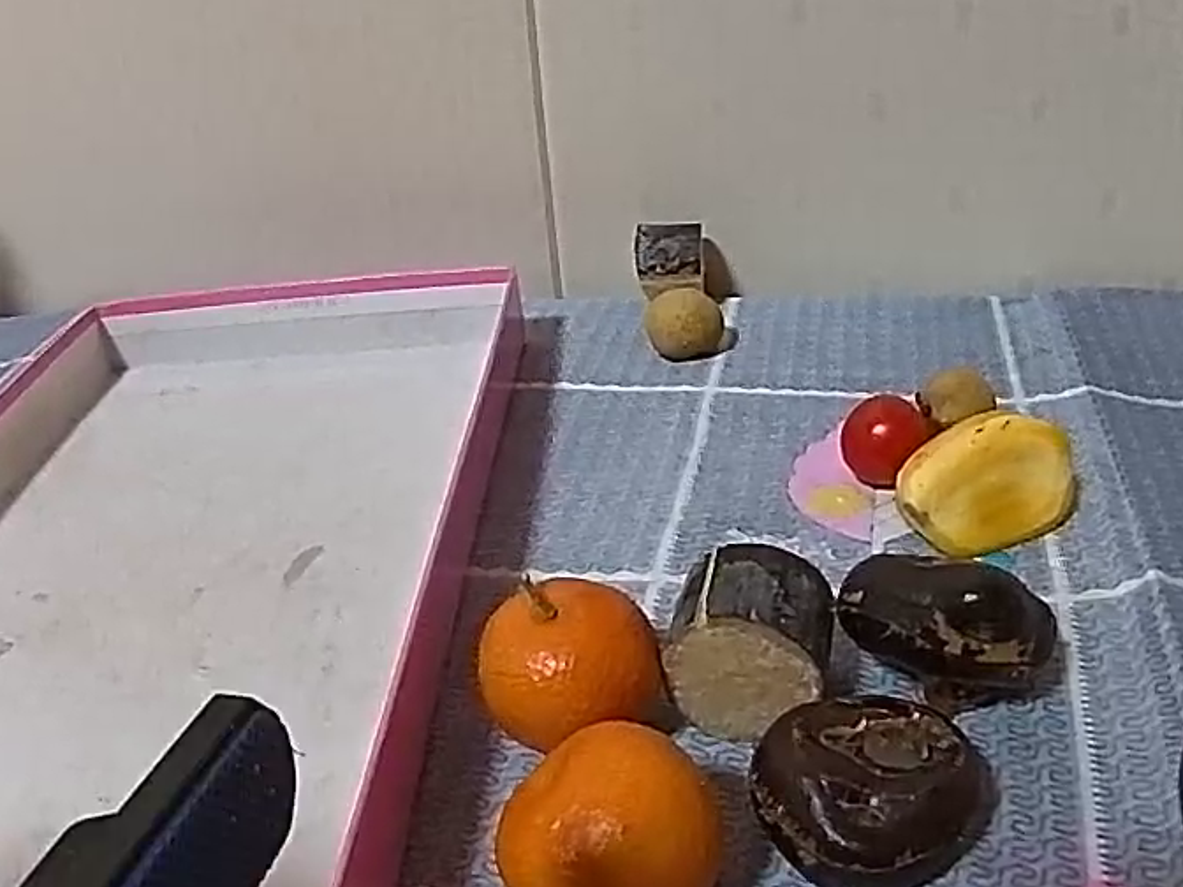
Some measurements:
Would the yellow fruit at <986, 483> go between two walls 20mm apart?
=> No.
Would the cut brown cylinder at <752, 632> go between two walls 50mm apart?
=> Yes.
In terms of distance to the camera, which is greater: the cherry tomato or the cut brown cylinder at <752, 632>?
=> The cherry tomato.
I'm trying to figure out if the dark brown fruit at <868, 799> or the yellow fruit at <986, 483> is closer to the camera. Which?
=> The dark brown fruit.
